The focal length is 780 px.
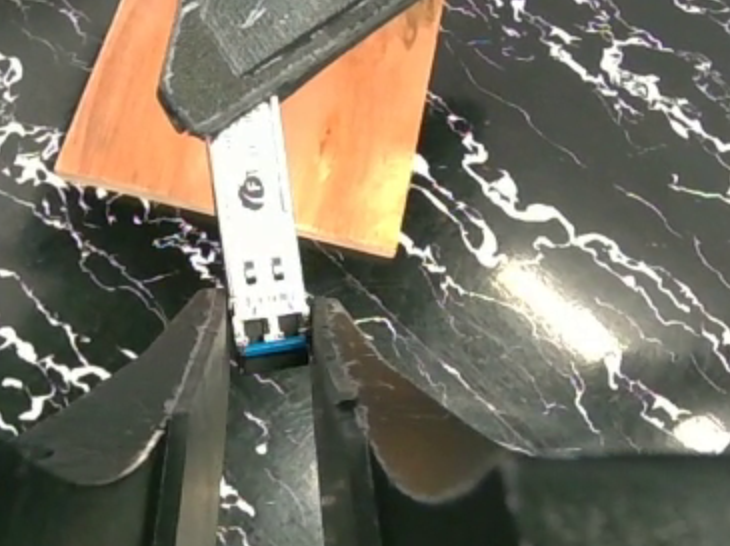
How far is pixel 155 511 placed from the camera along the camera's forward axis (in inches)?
2.48

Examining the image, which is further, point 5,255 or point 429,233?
point 429,233

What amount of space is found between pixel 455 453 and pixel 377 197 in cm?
42.6

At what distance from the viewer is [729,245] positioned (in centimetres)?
54.1

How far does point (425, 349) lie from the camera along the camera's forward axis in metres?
0.485

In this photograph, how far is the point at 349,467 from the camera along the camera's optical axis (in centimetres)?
7.7

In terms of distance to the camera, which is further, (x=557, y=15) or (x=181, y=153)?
(x=557, y=15)

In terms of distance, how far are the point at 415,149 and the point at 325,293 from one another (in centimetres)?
11.4

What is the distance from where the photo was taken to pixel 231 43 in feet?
0.423

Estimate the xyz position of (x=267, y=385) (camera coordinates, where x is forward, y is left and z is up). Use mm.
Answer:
(463, 59, -66)

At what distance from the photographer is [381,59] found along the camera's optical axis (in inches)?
21.00

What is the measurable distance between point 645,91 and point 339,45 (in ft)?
1.616

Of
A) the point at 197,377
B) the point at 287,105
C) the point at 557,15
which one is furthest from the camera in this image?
the point at 557,15

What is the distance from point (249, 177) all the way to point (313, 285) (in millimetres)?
351

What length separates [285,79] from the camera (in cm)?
13.2

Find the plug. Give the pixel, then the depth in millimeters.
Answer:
[255,219], 137 millimeters

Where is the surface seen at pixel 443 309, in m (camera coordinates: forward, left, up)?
(0.495, -0.047, -0.022)

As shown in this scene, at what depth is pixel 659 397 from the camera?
499 mm
